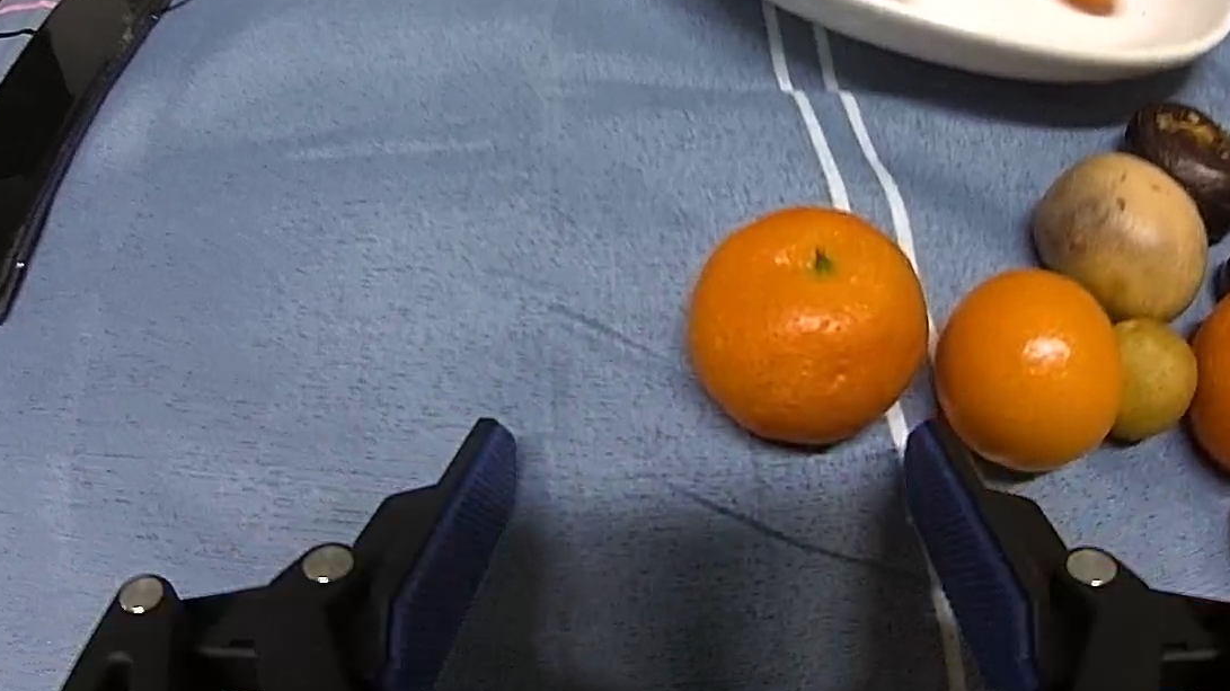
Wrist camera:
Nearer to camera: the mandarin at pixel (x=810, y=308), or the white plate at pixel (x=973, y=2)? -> The mandarin.
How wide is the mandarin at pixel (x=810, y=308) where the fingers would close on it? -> Roughly 4.2 cm.
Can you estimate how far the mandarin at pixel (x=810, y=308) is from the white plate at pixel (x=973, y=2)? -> Roughly 15.0 cm.
